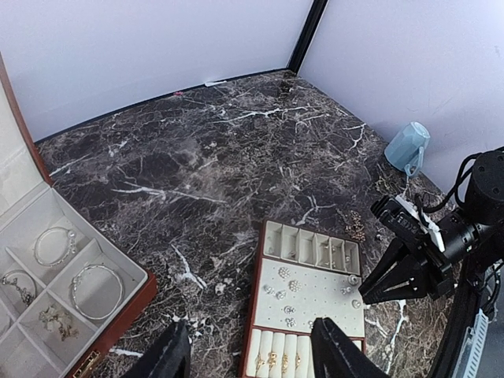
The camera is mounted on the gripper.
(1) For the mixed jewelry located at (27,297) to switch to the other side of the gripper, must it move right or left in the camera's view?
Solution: right
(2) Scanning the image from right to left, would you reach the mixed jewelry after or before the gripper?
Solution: after
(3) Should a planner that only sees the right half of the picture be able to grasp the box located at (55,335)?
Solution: no
